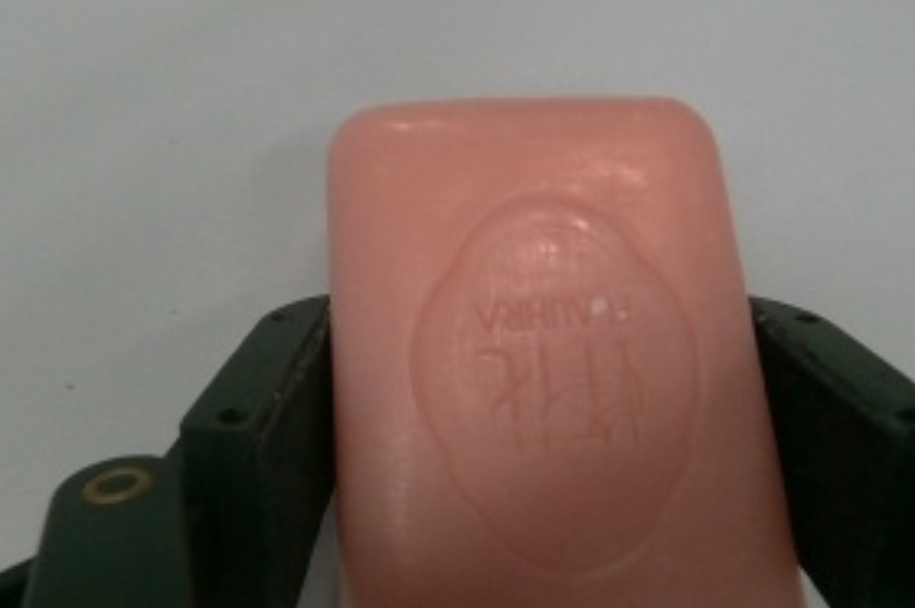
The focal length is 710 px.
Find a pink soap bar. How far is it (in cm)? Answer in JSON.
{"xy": [570, 560], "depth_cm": 7.0}
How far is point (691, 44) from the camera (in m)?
0.128
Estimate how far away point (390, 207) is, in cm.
7.6
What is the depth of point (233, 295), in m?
0.112
